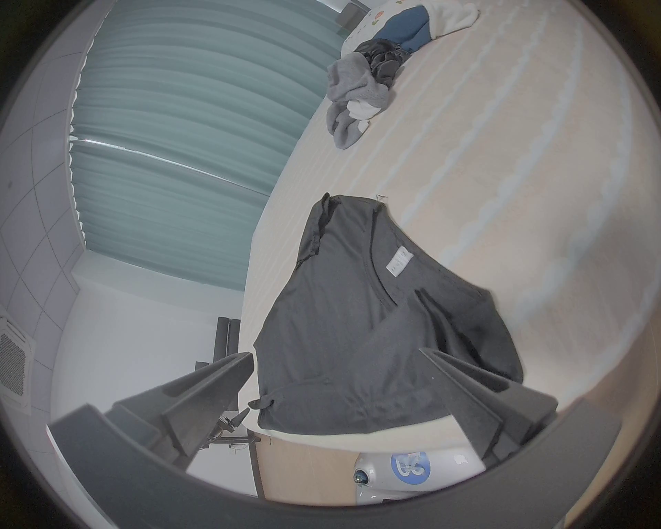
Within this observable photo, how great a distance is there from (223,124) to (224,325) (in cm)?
227.2

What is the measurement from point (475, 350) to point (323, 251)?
11.06 inches

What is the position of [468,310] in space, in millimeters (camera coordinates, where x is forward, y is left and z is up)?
(121, -113, -37)

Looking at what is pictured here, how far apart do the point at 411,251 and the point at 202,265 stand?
2.60 metres

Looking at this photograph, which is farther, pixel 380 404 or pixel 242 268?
pixel 242 268

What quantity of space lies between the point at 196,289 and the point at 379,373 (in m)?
2.84

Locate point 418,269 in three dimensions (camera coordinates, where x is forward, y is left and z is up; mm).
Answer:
(172, -91, -4)

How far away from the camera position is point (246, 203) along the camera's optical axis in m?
1.63

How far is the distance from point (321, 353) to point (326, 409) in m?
0.09

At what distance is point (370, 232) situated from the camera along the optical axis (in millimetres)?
243

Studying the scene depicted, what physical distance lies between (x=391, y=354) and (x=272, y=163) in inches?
66.51

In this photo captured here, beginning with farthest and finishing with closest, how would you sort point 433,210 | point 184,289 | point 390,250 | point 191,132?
1. point 184,289
2. point 191,132
3. point 390,250
4. point 433,210

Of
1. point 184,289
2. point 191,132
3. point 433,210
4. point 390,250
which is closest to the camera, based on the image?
point 433,210

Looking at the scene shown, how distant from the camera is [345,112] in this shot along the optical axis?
37.8cm

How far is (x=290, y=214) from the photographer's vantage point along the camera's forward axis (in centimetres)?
63.6

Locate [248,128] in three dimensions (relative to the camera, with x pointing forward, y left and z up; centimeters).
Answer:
(114.4, 66.1, 110.4)

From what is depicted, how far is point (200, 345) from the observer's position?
1.87m

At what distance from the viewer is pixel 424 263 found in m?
0.17

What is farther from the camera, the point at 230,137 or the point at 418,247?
the point at 230,137

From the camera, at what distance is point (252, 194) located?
62.05 inches

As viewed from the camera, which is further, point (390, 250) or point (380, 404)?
point (390, 250)

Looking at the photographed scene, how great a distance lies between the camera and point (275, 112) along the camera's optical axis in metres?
1.10

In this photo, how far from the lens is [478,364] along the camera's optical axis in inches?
4.01
